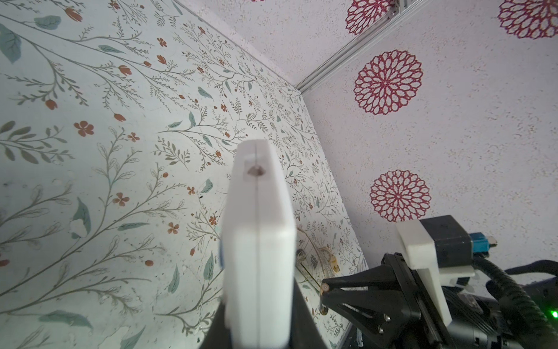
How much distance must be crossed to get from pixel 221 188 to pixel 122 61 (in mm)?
213

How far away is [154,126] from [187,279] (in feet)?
0.622

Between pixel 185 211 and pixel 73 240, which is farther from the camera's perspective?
pixel 185 211

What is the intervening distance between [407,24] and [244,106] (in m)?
0.645

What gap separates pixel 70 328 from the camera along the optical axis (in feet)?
0.462

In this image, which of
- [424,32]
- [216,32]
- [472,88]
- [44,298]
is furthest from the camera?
[424,32]

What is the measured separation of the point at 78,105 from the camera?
0.195m

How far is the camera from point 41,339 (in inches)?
5.04

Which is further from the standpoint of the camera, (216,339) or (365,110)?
(365,110)

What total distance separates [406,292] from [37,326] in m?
0.315

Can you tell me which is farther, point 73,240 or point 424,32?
point 424,32

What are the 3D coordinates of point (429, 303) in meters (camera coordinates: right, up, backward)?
(0.147, -0.119, -0.209)

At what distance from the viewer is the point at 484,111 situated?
595 millimetres

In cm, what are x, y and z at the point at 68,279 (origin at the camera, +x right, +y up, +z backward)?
(-17.1, -8.1, -14.8)

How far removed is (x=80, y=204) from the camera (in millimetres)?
170

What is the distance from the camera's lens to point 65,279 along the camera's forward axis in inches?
5.79

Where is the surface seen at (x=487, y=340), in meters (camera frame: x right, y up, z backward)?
(0.193, -0.145, -0.204)

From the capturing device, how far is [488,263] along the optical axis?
0.577 feet

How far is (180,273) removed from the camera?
219mm

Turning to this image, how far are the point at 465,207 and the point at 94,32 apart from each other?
2.945 ft

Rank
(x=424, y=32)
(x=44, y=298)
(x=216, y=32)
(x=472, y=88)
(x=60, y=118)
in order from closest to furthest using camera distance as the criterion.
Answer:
(x=44, y=298), (x=60, y=118), (x=216, y=32), (x=472, y=88), (x=424, y=32)

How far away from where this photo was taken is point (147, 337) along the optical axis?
0.176 meters

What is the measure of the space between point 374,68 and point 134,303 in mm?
887
